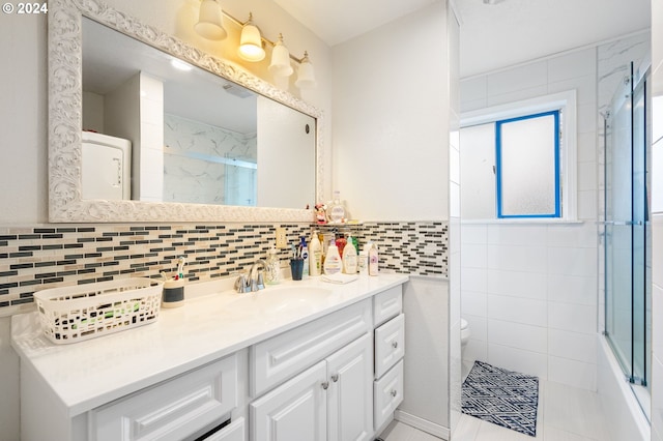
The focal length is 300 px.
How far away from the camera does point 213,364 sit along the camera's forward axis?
759 millimetres

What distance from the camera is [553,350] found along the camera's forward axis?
2.15 meters

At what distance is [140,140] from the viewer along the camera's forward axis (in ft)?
3.64

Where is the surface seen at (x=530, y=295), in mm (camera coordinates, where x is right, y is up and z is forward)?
(1508, -568, 2240)

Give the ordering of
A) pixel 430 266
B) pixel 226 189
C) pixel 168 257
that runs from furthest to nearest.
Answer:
pixel 430 266 > pixel 226 189 > pixel 168 257

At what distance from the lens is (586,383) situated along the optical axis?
6.68 ft

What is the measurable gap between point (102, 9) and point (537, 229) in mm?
2733

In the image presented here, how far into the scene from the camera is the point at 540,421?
1728 mm

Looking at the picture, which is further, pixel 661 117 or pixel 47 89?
pixel 47 89

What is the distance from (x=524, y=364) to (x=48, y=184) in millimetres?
2955

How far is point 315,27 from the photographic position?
1879mm

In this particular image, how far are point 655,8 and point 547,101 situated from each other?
65.6 inches

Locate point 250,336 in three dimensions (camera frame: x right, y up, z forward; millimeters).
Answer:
(-227, -325, 825)

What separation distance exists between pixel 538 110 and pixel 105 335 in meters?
2.92

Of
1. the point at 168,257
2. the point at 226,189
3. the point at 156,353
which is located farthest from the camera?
the point at 226,189

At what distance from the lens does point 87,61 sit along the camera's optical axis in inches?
38.8

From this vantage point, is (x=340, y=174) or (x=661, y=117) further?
(x=340, y=174)

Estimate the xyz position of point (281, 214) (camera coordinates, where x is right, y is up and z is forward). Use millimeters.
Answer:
(-284, 32, 1672)

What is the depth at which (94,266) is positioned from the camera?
39.1 inches

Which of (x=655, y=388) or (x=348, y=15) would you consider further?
(x=348, y=15)

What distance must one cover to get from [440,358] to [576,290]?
1239 millimetres

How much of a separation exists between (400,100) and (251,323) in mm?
1510

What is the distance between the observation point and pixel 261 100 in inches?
62.4
